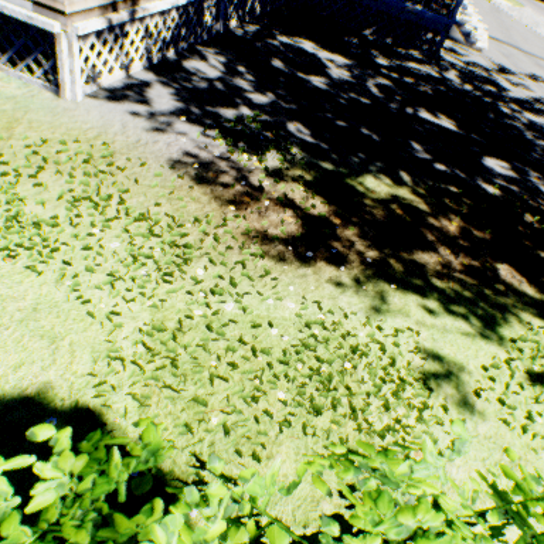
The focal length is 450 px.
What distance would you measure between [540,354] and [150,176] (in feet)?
17.2

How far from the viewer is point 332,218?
6.22m

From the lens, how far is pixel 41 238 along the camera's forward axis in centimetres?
474

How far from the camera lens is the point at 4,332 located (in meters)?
3.90

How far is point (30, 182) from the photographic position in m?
5.38

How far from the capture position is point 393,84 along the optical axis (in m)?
11.0

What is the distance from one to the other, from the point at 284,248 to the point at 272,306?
3.26ft

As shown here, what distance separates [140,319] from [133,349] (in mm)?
343

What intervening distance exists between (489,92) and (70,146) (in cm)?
1128

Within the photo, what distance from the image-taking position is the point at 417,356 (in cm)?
471

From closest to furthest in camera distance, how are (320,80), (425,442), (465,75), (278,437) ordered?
(425,442), (278,437), (320,80), (465,75)

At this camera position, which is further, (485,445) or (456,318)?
(456,318)

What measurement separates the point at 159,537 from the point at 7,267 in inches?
161

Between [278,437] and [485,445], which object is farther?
[485,445]

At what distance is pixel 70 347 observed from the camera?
12.9 ft

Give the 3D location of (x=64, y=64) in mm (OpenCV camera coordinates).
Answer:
(-2934, -2937, 6539)

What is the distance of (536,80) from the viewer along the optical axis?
14.8 meters

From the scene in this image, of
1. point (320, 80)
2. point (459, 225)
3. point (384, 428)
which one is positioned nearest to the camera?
point (384, 428)

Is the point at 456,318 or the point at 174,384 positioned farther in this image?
the point at 456,318

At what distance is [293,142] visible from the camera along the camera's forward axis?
760 cm

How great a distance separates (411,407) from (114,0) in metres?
6.94

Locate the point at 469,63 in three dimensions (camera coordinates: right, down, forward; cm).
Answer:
(633, -667, 1434)

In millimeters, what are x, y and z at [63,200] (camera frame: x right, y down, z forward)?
(-2384, -815, 5268)
